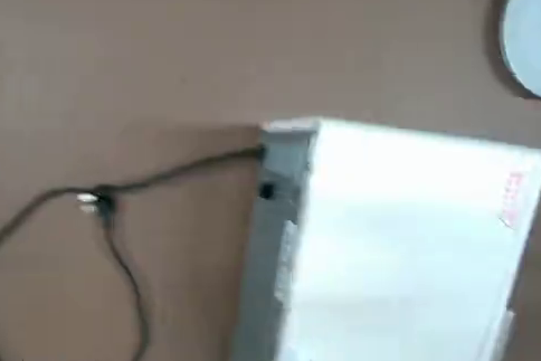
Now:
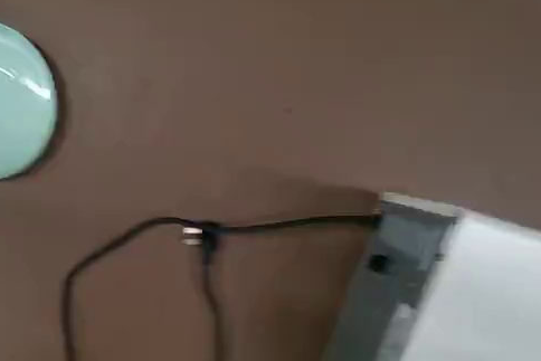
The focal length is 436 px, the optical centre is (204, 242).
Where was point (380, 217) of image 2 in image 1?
[264, 147]
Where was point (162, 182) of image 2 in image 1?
[44, 154]
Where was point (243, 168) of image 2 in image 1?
[122, 123]
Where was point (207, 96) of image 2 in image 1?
[68, 55]
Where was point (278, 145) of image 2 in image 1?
[153, 93]
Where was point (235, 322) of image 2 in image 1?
[151, 280]
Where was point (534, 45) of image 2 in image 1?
out of view
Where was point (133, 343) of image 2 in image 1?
[54, 324]
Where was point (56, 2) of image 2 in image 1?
out of view
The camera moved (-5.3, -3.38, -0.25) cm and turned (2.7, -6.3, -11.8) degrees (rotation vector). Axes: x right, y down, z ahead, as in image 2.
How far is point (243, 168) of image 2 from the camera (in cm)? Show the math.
Same point in image 1: (122, 123)
Lens distortion: small
Corrected for the turn = (122, 123) rotated by (-2.7, 6.3, 11.8) degrees = (194, 137)
Shift in x = 194 - 243 = -49 px
Pixels from centre = 194 - 204 = -10 px
Depth = (focal length × move right - pixels from centre × move ahead) / shift = (436 × (-5.3) - (-10) × (-0.25)) / (-49) = (-2310.8 - 2.5) / (-49) = -2313.3 / (-49) = 47.2 cm
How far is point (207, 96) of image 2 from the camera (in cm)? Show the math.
Same point in image 1: (68, 55)
Lens distortion: small
Corrected for the turn = (68, 55) rotated by (-2.7, 6.3, 11.8) degrees = (158, 65)
Shift in x = 158 - 207 = -49 px
Pixels from centre = 158 - 204 = -46 px
Depth = (focal length × move right - pixels from centre × move ahead) / shift = (436 × (-5.3) - (-46) × (-0.25)) / (-49) = (-2310.8 - 11.5) / (-49) = -2322.3 / (-49) = 47.4 cm
